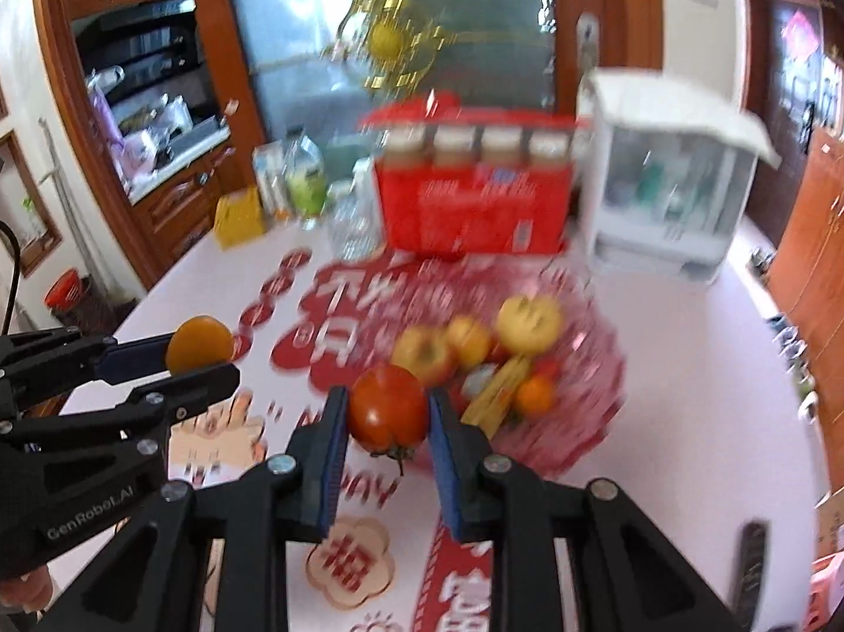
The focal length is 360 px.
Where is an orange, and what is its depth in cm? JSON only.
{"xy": [201, 343], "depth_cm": 14.4}
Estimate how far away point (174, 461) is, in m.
0.351
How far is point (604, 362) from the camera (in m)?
0.314
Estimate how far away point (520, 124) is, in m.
0.422
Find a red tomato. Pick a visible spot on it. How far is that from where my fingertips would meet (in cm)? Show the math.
Where the fingertips would meet: pixel (390, 401), depth ≈ 12.9 cm
Red tomato: pixel (389, 408), depth ≈ 10.9 cm
Ahead = object depth - fingertip depth = 10.9 - 12.9 = -2.0 cm
Right of the fingertips ≈ 0.0 cm
Down from the fingertips ≈ -0.3 cm
Distance = sqrt(ahead^2 + right^2 + down^2) = sqrt((-2.0)^2 + 0.0^2 + (-0.3)^2) = 2.0 cm
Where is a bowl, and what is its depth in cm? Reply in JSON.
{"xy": [592, 368], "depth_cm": 32.3}
